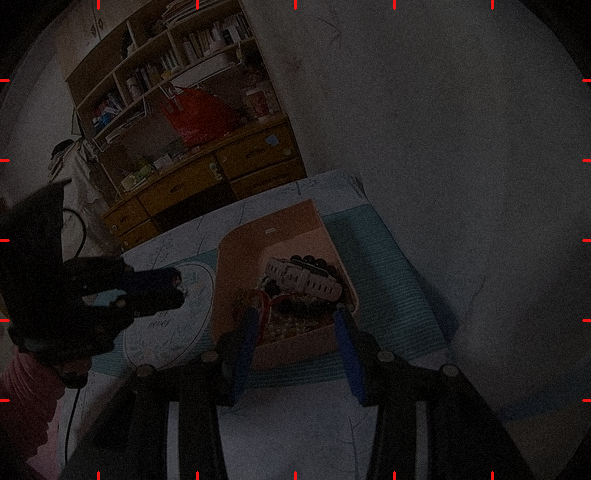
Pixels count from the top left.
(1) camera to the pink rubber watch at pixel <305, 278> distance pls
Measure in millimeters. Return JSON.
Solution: {"result_mm": 179}
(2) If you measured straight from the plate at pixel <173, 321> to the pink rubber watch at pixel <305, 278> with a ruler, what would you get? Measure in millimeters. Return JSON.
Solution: {"result_mm": 214}
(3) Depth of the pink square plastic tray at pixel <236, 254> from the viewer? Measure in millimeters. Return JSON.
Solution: {"result_mm": 299}
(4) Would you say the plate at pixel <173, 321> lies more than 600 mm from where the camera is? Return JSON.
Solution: {"result": false}
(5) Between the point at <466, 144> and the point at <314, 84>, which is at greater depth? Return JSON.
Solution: {"result": "point at <314, 84>"}
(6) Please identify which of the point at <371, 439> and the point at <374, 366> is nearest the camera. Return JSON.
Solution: {"result": "point at <374, 366>"}
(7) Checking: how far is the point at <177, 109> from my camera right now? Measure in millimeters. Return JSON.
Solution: {"result_mm": 898}
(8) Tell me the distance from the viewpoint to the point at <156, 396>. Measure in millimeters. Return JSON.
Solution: {"result_mm": 56}
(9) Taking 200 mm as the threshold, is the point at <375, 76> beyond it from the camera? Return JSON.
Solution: {"result": false}
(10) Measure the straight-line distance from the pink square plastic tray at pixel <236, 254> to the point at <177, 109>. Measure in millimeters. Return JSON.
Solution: {"result_mm": 1123}
